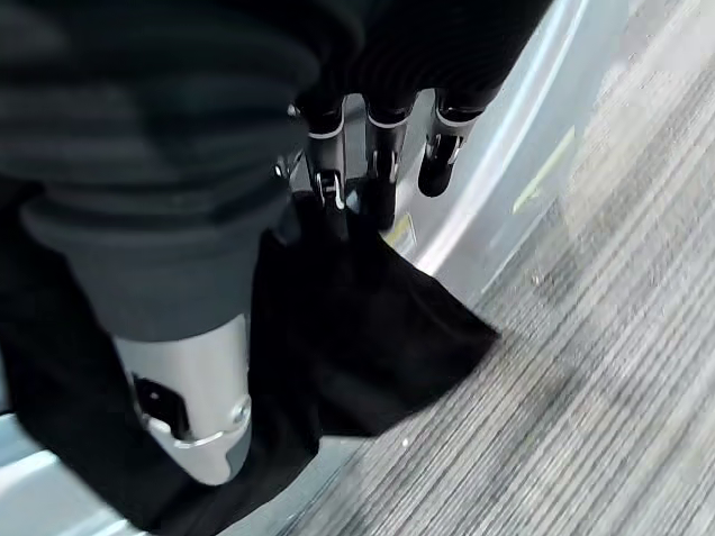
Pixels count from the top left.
In this picture, how far from the camera is the point at (362,82) in mm? No need to be exact. Format: JSON
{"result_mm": 86}
In this picture, how far from the camera is the point at (89,489) in mm? No need to be exact. Format: JSON
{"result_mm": 113}
In this picture, how far from the camera is the point at (59,403) in mm? No need to be exact. Format: JSON
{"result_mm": 124}
In this picture, how far from the camera is the point at (669,82) in mm? No need to be exact. Format: JSON
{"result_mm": 459}
In this picture, how far from the camera is the point at (474,427) in mm? No need to be exact. Format: JSON
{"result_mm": 355}
In this picture, how far from the camera is the point at (62,218) in mm? No need to be exact. Format: JSON
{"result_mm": 41}
